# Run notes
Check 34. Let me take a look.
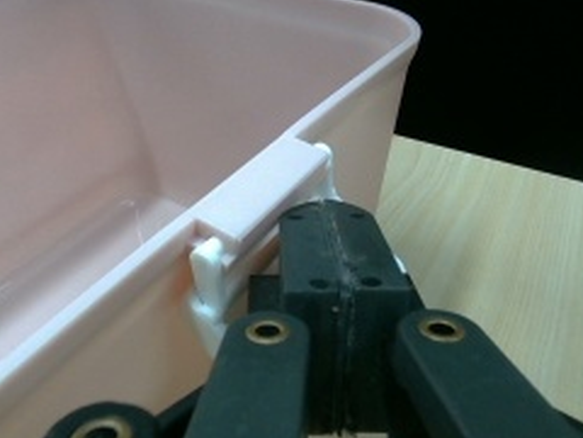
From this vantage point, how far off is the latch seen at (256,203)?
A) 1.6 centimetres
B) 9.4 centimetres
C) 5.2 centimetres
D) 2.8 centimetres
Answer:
B
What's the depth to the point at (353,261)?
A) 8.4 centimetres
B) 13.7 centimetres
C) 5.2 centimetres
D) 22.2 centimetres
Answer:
A
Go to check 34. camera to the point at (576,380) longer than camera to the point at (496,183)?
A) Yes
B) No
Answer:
B
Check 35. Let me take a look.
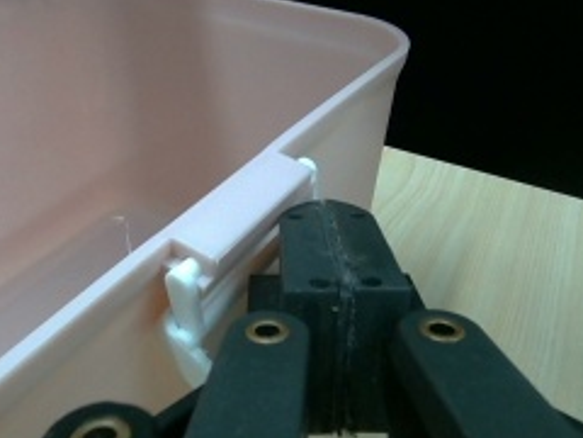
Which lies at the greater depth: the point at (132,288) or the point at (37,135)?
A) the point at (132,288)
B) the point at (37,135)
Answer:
B
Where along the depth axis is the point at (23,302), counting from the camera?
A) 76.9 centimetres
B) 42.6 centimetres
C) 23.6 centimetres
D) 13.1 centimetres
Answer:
C
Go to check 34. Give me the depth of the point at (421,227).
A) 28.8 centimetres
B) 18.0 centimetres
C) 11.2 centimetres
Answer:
A
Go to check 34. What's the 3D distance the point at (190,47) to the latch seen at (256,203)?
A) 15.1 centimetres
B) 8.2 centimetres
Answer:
A
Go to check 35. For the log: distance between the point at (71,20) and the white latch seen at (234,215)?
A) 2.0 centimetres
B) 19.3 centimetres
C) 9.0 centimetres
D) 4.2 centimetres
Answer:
B
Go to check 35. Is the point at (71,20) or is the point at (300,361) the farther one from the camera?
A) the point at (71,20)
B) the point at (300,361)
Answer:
A
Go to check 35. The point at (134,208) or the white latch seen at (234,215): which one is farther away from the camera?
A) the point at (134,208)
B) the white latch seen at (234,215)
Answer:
A
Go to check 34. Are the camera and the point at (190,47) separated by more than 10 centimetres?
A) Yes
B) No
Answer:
A
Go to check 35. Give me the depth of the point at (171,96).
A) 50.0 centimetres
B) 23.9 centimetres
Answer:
B
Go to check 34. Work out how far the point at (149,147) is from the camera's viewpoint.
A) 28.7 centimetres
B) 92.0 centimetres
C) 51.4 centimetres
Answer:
A
